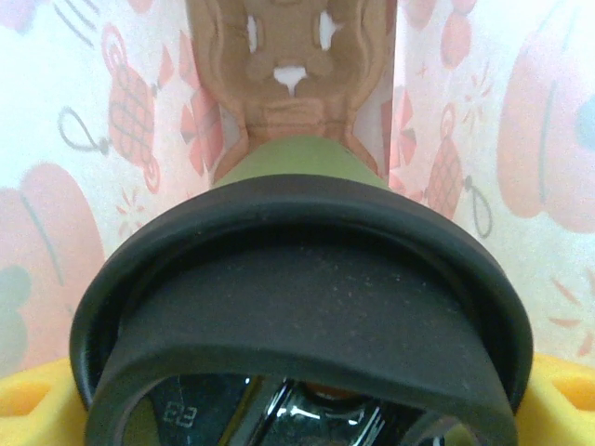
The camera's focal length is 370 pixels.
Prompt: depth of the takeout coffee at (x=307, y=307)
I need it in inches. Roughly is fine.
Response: 2

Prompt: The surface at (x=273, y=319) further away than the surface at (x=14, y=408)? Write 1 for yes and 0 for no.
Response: 0

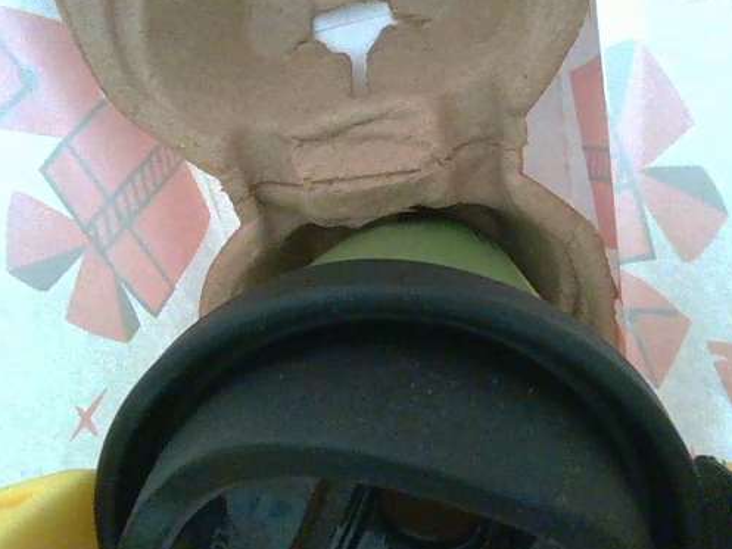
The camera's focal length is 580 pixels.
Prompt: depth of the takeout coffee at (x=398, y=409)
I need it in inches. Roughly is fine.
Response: 3

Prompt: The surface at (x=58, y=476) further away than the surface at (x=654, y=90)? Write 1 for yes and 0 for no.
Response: 0

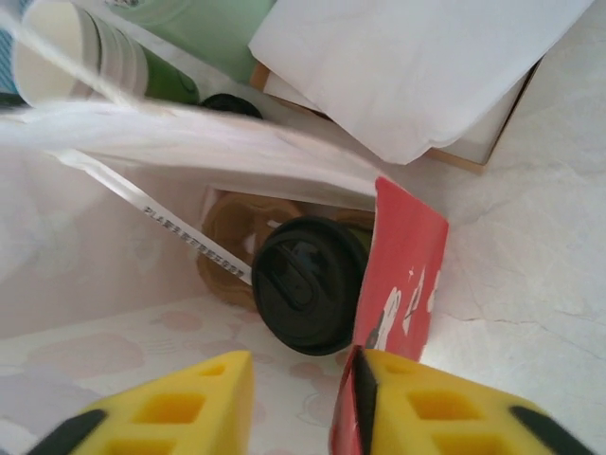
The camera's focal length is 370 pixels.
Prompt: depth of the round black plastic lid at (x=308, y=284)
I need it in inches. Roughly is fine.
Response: 9

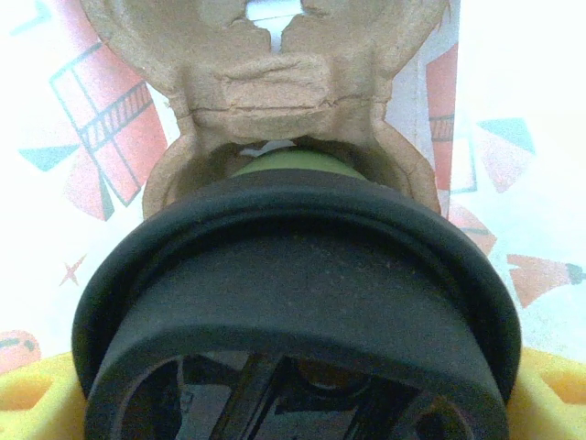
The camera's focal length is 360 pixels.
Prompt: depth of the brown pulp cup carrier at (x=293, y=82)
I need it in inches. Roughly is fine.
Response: 4

